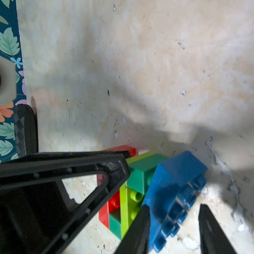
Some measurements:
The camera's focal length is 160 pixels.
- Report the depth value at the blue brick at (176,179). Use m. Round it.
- Around 0.09 m.
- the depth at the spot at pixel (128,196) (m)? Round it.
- I'd estimate 0.12 m.
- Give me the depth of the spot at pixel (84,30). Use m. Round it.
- The spot at pixel (84,30) sits about 0.22 m away.
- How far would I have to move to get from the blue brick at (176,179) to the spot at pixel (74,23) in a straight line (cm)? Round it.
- It comes to 24 cm.
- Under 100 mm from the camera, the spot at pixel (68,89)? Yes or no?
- no
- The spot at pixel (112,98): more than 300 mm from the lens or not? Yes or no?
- no
